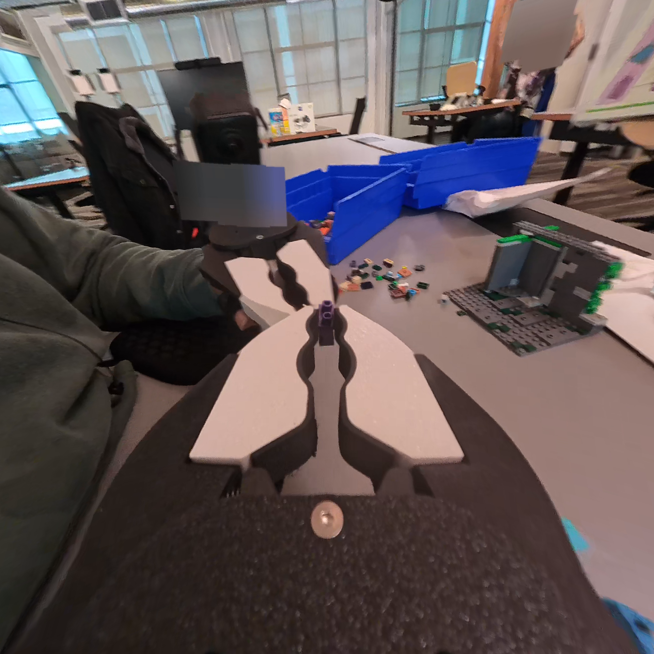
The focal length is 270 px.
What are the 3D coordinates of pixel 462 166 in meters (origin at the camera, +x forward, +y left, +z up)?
(0.567, -0.281, 0.333)

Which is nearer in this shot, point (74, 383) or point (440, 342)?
point (74, 383)

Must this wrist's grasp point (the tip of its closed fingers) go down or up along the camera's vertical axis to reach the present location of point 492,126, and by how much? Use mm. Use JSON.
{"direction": "up", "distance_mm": 2094}

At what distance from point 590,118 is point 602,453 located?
34.4cm

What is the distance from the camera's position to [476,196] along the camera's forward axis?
47.9 centimetres

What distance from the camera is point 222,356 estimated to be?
29.5cm

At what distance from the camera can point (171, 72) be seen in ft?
13.68

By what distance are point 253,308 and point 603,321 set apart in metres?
0.33

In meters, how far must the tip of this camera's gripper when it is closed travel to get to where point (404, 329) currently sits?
0.20

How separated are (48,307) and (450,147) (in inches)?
34.28

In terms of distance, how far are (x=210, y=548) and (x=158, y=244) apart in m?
1.37

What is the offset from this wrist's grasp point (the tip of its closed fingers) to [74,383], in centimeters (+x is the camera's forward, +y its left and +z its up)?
(6.6, 19.3, -5.2)

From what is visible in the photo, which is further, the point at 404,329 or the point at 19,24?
the point at 19,24

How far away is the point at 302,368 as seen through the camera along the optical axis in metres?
0.09

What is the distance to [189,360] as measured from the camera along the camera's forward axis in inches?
11.38

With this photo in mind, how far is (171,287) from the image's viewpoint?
0.31 m

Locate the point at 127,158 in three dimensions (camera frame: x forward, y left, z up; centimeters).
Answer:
(103.2, 75.1, 63.2)

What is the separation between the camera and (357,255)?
0.49 metres

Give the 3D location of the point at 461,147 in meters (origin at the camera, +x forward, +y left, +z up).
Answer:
(0.724, -0.354, 0.474)

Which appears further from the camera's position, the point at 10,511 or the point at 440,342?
the point at 440,342

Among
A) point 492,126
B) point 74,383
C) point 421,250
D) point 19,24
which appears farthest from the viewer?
point 19,24

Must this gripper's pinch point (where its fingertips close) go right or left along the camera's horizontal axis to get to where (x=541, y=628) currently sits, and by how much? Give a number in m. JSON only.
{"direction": "right", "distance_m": 0.030}

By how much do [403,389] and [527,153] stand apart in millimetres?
753

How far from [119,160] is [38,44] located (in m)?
6.38

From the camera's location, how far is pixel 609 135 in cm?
144.6

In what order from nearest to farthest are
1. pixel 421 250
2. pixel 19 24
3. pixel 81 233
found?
pixel 81 233, pixel 421 250, pixel 19 24

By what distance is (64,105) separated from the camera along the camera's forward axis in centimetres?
478.2
